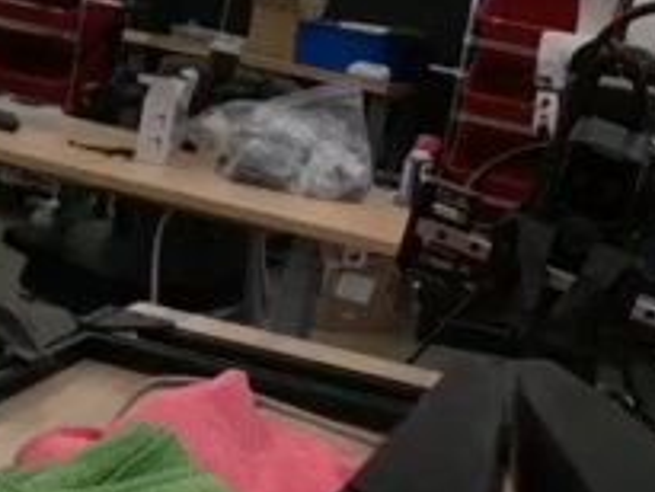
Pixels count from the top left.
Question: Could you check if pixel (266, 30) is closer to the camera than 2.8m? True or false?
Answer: False

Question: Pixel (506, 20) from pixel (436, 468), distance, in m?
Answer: 4.53m

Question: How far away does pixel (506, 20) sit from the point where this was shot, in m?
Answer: 4.43m

